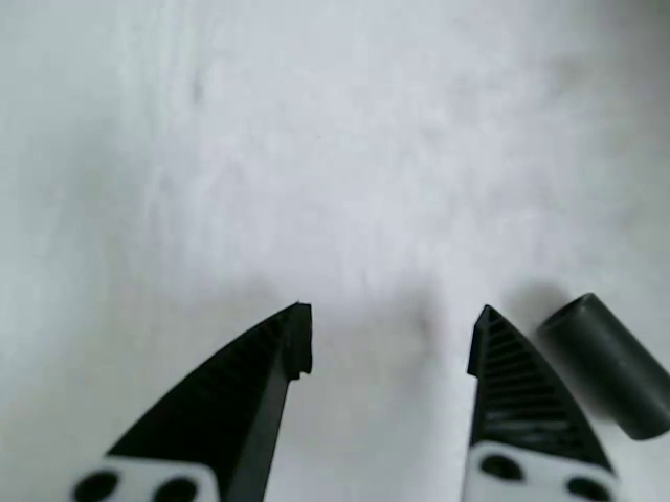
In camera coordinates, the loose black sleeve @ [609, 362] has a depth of 125 mm.
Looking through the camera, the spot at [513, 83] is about 153 mm away.
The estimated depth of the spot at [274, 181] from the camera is 156 mm.
